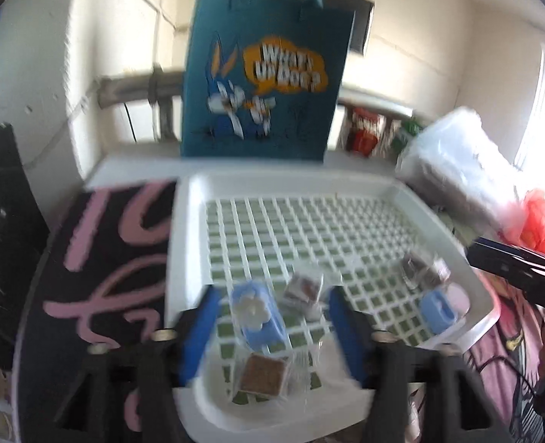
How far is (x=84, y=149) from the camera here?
27.6cm

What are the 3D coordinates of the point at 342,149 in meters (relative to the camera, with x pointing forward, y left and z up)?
(0.506, -0.162, 0.165)

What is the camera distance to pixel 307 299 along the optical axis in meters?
0.152

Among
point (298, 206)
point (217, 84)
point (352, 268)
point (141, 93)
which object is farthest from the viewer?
point (141, 93)

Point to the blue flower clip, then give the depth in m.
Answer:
(257, 313), 0.131 m

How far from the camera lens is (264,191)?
0.270 meters

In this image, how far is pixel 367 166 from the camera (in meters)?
0.452

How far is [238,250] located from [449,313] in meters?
0.200

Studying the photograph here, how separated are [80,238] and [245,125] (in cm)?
28.9

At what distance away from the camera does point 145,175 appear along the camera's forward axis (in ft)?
0.964

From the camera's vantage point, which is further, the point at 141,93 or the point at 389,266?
the point at 141,93

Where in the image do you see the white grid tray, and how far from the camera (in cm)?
(183,278), 14.0 cm

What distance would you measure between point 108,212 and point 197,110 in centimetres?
19.8

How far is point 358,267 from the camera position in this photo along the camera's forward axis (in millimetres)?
207

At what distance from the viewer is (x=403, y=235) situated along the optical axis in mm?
261

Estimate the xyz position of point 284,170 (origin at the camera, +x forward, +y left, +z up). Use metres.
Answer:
(0.279, -0.015, 0.062)

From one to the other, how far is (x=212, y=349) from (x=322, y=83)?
0.391 meters

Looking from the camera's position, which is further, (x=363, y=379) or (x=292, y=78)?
(x=292, y=78)

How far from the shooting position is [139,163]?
0.319 m
